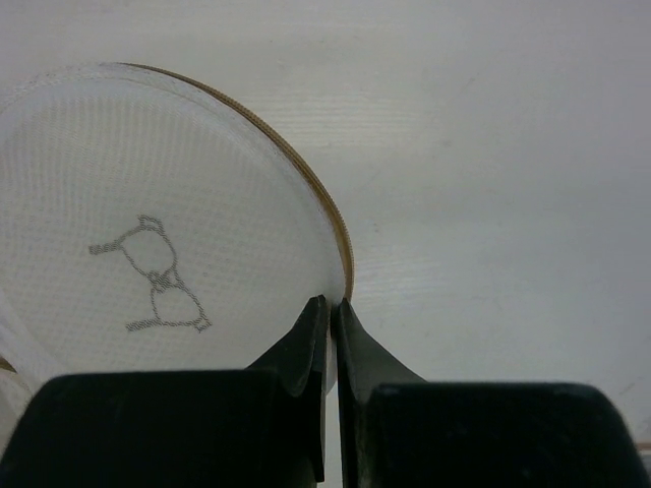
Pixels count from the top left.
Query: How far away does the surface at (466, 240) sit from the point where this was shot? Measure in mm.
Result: About 315 mm.
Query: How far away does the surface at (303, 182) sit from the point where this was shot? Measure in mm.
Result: About 128 mm.
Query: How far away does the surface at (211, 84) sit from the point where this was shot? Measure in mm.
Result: About 273 mm.
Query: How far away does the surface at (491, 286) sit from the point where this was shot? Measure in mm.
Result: About 324 mm.
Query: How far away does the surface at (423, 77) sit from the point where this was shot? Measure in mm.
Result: About 290 mm.
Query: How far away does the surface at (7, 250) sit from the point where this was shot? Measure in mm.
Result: About 157 mm.
